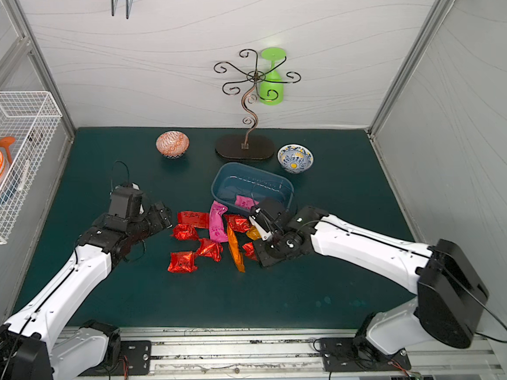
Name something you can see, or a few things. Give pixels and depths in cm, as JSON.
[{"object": "orange and blue patterned bowl", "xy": [172, 143], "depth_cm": 117.7}, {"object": "blue yellow patterned small bowl", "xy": [298, 158], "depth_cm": 113.5}, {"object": "copper mug tree stand", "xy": [244, 147], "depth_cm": 117.1}, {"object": "orange spoon in basket", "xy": [7, 141], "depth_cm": 76.0}]
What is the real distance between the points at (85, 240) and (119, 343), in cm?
27.1
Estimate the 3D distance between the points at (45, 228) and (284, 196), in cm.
75.5
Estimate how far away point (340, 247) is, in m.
0.54
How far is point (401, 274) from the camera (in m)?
0.47
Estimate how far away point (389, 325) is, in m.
0.59
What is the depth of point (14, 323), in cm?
42.7
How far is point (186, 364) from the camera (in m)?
0.75
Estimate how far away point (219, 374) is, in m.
0.73
